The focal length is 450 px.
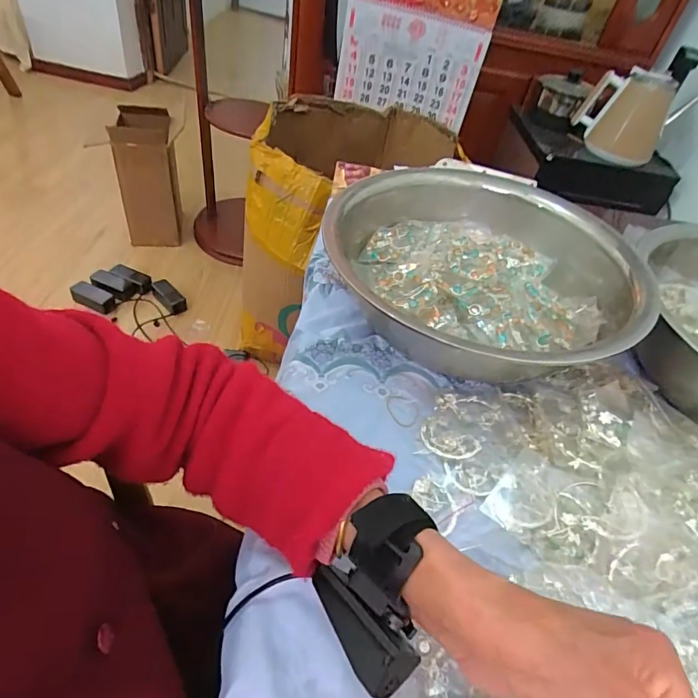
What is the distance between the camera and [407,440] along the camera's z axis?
0.41 meters

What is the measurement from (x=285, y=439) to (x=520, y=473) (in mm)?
231

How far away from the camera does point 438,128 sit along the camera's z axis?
1216 millimetres

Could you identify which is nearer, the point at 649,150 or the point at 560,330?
the point at 560,330

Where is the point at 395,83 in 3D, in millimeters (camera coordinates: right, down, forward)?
(129, -731, 1230)

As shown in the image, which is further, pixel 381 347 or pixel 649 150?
pixel 649 150

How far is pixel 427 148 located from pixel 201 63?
3.835ft

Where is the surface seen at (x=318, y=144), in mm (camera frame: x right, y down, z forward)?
(-88, -601, 1314)

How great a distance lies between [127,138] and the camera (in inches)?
57.13

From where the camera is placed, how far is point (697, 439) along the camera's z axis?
0.41 m

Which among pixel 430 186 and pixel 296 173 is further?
pixel 296 173

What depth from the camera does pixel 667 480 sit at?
1.227 feet

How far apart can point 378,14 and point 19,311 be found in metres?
1.23

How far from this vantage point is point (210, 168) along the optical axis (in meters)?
1.78

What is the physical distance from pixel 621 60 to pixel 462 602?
1420 millimetres

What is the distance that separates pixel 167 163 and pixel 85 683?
64.71 inches

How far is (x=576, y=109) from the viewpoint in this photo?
1074mm

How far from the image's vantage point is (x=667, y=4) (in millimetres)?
1074

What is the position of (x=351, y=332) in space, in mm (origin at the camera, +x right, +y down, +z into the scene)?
(2, -18, 481)

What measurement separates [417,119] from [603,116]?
47.8 cm

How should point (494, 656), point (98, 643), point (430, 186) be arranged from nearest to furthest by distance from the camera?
1. point (494, 656)
2. point (98, 643)
3. point (430, 186)

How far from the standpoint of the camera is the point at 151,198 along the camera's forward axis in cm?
162.2

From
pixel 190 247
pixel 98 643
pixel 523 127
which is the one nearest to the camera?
pixel 98 643
